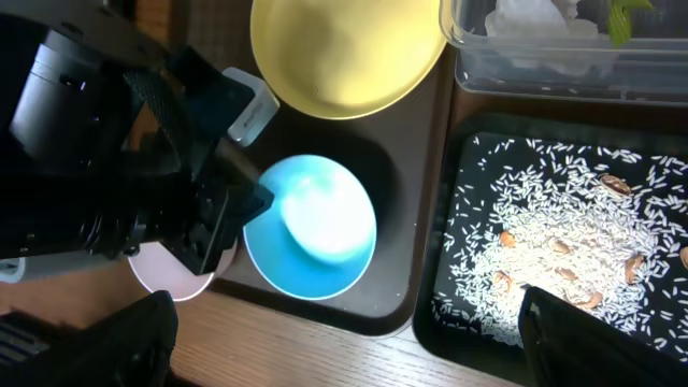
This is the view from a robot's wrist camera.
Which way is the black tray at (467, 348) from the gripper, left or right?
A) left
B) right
B)
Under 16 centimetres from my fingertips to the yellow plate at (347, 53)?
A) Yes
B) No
B)
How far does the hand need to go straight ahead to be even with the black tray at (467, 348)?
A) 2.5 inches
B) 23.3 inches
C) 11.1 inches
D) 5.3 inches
D)
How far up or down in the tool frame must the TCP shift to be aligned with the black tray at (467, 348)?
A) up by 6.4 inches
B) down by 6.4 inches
B)
